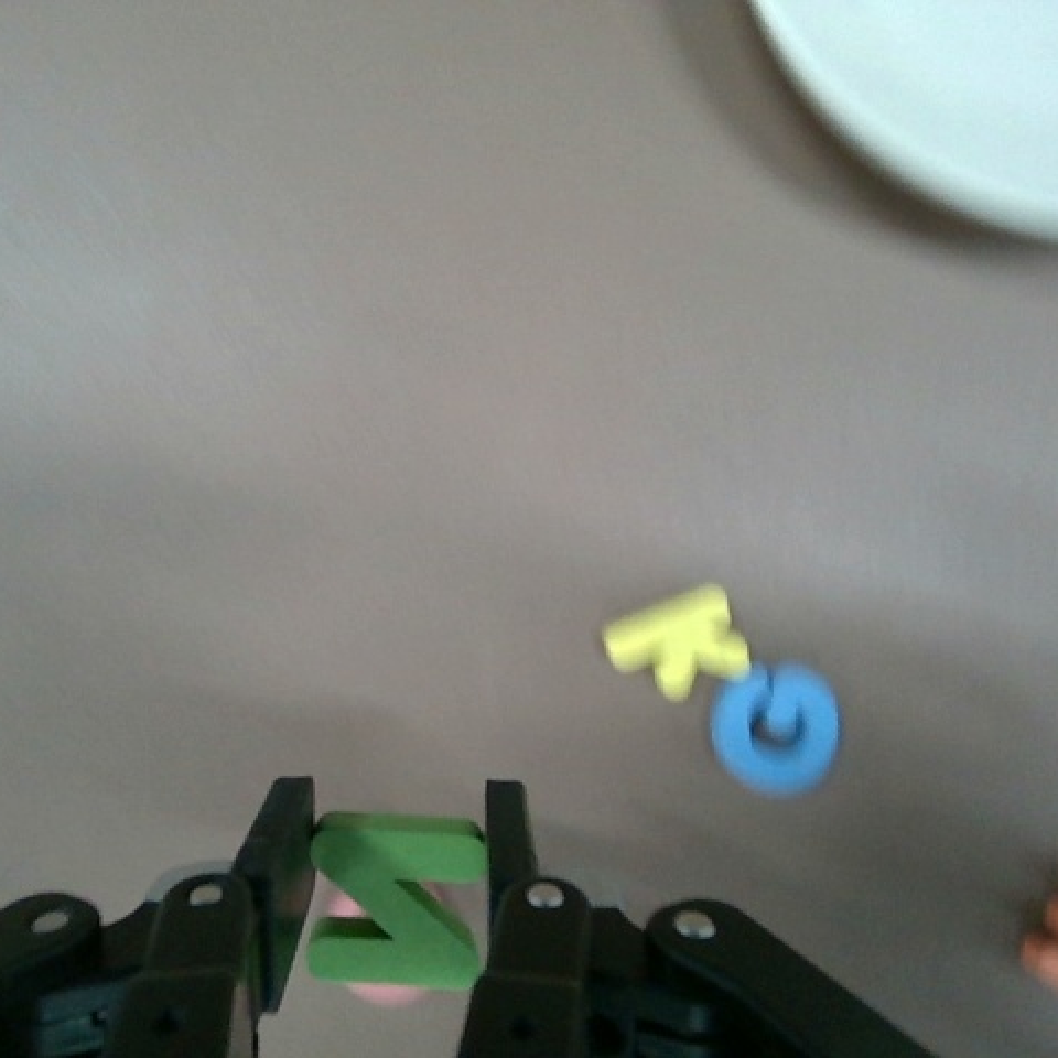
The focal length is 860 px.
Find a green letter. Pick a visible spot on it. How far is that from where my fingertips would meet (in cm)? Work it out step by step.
Where the fingertips would meet: at (396, 861), depth ≈ 16.4 cm
Green letter: at (393, 900), depth ≈ 14.9 cm
Ahead = object depth - fingertip depth = 14.9 - 16.4 = -1.5 cm
Right of the fingertips ≈ 0.0 cm
Down from the fingertips ≈ 0.1 cm
Total distance = √(ahead² + right² + down²) = √((-1.5)² + 0.0² + 0.1²) = 1.5 cm
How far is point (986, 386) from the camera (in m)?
0.230
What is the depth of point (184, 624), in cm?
23.1
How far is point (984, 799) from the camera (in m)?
0.230
